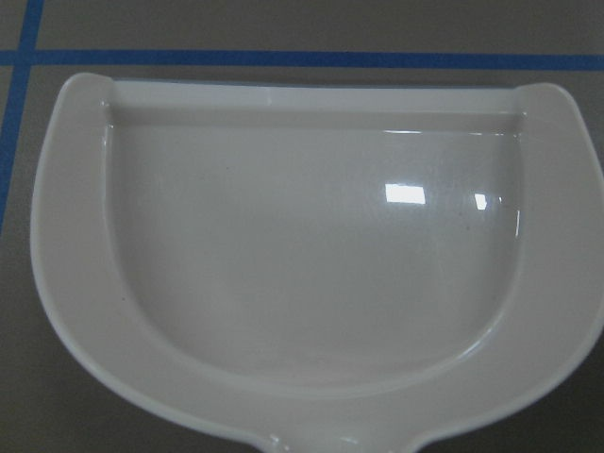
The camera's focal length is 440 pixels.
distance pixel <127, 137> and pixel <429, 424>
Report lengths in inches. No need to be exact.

8 inches.

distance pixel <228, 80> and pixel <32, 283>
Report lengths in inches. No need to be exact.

6 inches.

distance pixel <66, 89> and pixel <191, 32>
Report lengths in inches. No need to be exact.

3 inches.

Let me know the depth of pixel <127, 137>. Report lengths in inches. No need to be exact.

9 inches.

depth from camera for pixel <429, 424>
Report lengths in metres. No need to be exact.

0.17 metres.

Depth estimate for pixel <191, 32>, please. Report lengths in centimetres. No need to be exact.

25 centimetres.

